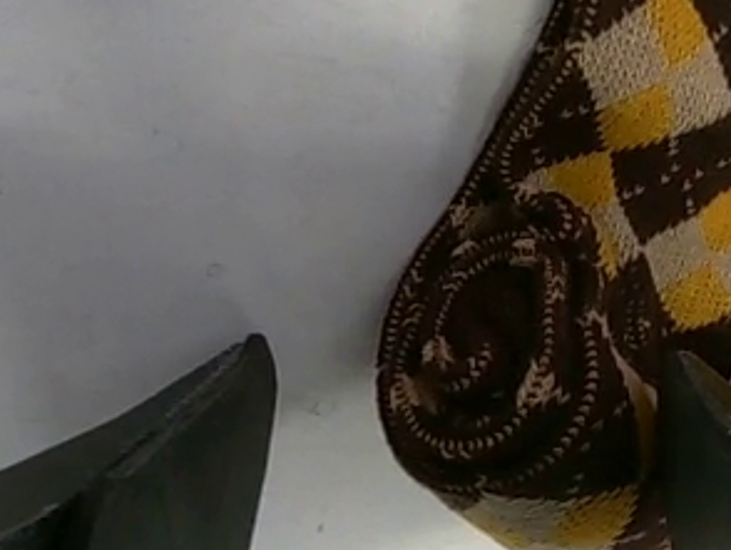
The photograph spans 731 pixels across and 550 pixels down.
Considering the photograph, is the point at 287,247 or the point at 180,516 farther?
the point at 287,247

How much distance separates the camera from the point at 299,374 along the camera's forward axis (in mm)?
163

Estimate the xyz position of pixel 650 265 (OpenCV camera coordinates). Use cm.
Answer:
(5.2, -0.2, 17.2)

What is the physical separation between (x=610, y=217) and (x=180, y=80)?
0.247ft

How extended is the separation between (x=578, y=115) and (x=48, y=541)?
0.104 meters

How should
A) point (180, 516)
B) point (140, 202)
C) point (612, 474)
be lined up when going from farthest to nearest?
point (612, 474) → point (140, 202) → point (180, 516)

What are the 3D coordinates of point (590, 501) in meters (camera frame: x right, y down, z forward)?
(0.038, 0.038, 0.161)

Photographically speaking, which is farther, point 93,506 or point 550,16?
point 550,16

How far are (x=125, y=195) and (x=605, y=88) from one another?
0.075 meters

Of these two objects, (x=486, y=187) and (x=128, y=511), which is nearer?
(x=128, y=511)

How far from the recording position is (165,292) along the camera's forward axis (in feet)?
0.476

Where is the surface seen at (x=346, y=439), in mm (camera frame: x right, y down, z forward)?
(-3, 29, 174)

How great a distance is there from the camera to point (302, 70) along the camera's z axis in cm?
13.8

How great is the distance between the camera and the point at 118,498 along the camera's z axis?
0.096m

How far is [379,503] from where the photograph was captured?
0.186m

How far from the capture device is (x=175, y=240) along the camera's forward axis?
142 millimetres

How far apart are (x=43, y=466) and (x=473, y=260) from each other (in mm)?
72

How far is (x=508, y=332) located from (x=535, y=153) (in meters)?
0.030

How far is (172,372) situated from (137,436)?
4.4cm

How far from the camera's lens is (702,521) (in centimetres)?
11.4

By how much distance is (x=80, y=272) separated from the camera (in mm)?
138

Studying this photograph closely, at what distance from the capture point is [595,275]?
0.154 m

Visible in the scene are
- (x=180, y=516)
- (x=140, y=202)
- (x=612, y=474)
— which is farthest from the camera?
(x=612, y=474)
